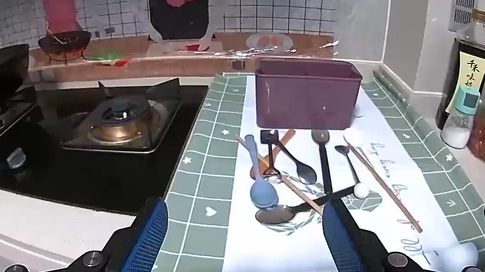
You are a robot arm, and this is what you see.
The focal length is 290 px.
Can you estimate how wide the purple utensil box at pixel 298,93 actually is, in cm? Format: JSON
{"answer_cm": 18.1}
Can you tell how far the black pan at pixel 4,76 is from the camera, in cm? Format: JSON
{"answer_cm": 49.4}
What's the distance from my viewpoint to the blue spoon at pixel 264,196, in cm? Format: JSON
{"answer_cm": 36.9}
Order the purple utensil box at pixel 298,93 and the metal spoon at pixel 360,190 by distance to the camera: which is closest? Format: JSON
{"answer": "metal spoon"}
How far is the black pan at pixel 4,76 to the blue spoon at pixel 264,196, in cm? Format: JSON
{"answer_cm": 63.6}
